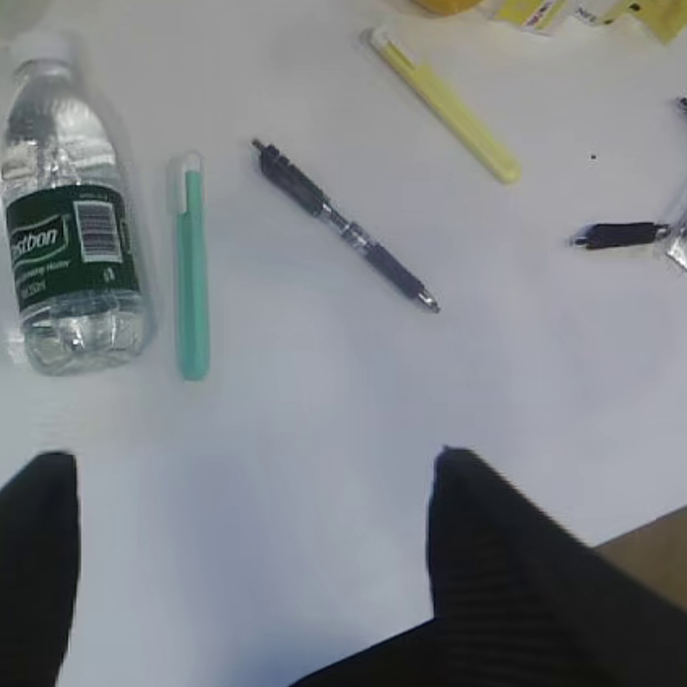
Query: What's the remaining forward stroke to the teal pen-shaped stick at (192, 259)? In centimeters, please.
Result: Approx. 31.6 centimeters.
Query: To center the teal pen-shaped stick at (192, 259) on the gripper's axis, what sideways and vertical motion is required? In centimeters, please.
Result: Left: 3.1 centimeters / down: 6.4 centimeters.
